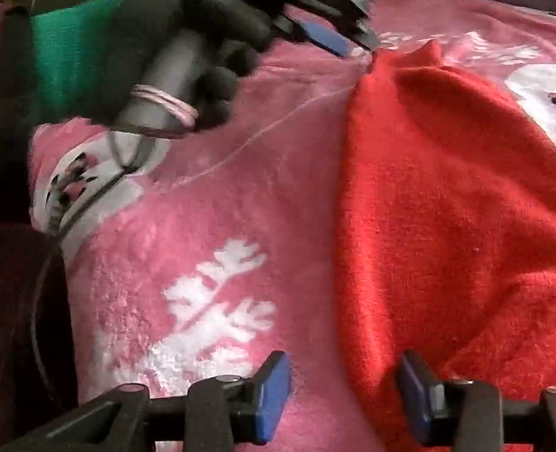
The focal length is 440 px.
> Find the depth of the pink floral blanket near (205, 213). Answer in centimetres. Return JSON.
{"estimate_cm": 24.9}
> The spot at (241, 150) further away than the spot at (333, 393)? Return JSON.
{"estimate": true}
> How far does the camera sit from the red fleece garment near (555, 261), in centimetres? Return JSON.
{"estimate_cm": 14.3}
